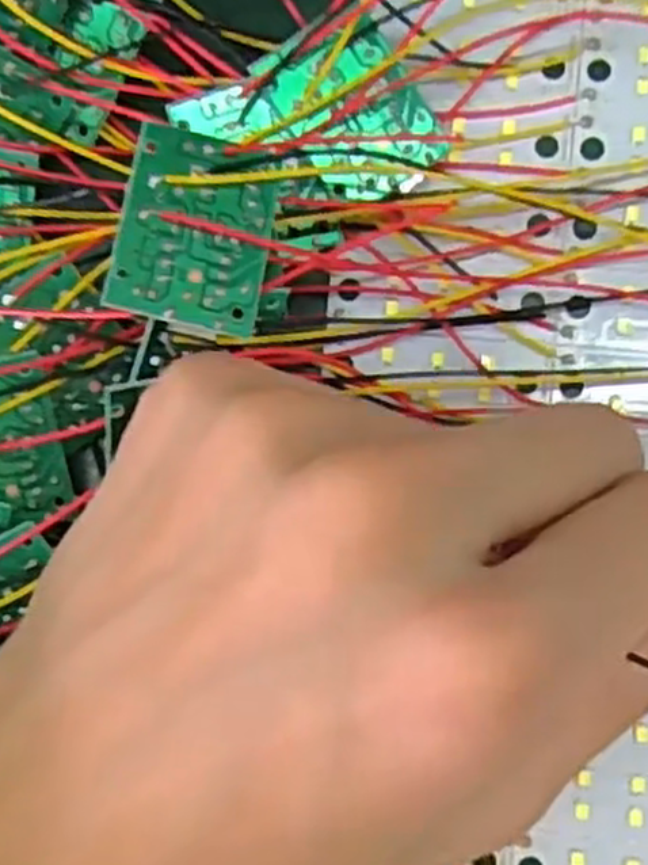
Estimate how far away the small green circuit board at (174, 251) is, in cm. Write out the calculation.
Opposite edges: (218, 140), (176, 325)
Physical span ≈ 3.3 cm
Apparent span = √((218 - 176)² + (325 - 140)²) = 190 px
Focal length ≈ 1040 px
Depth = focal length × physical span / apparent span = 1040 × 3.3 / 190 = 18.1 cm
